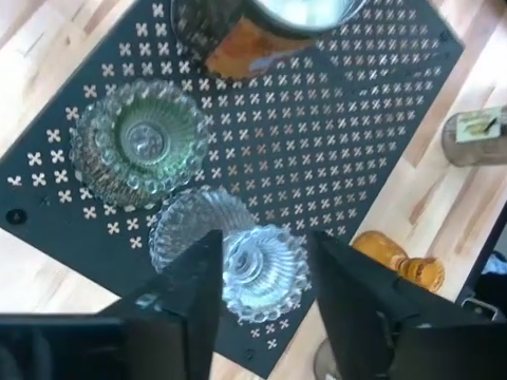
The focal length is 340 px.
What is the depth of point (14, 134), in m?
0.30
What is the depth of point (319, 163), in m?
0.25
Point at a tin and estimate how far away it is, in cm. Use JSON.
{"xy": [503, 135], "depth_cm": 40.8}
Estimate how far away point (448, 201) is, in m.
0.49
